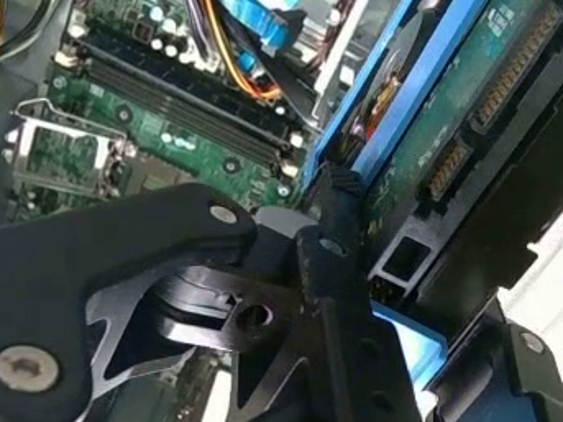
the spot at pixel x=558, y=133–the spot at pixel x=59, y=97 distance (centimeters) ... 38
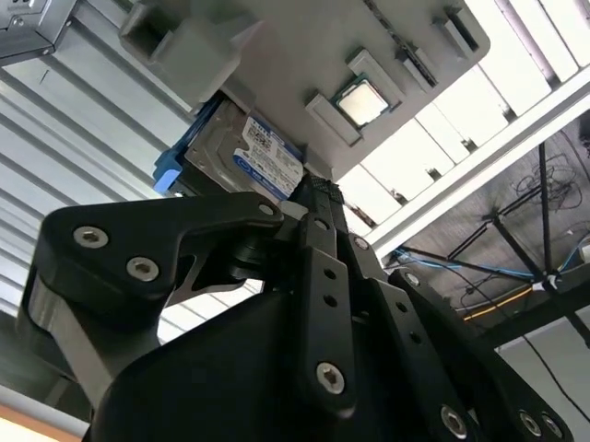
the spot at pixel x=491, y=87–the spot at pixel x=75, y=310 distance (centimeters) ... 34
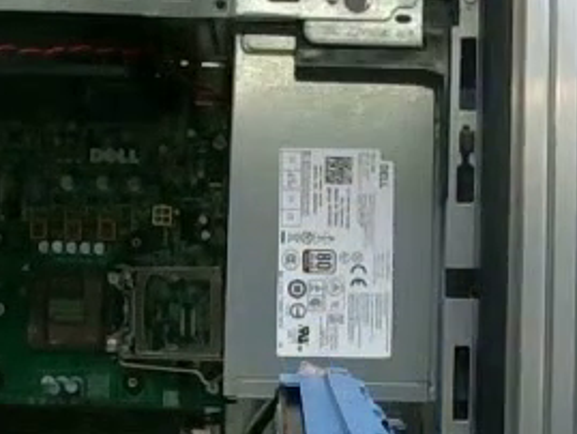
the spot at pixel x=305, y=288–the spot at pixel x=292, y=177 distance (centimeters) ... 4
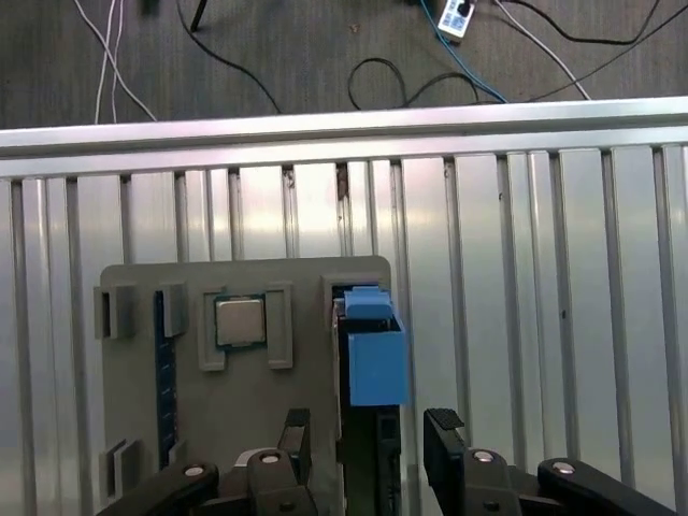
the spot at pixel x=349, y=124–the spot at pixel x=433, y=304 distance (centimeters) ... 15
